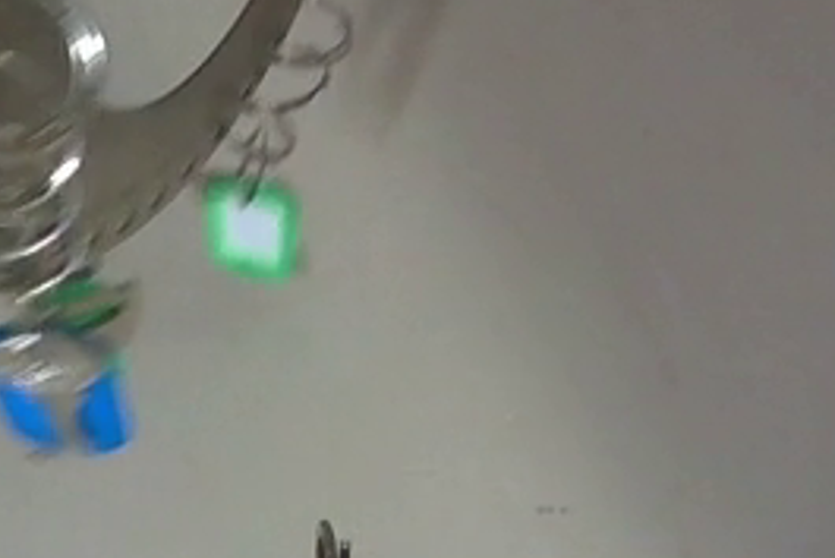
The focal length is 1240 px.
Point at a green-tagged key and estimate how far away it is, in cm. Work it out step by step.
Pixel: (253, 219)
Edge pixels: (206, 230), (297, 230)
Size in the image = 297 - 206 = 91 px
Real size: about 2.5 cm
Depth = focal length * real size / size in the image = 1240 * 2.5 / 91 = 34.1 cm
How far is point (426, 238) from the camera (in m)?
0.341
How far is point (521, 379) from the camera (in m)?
0.319
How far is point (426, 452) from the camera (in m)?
0.311
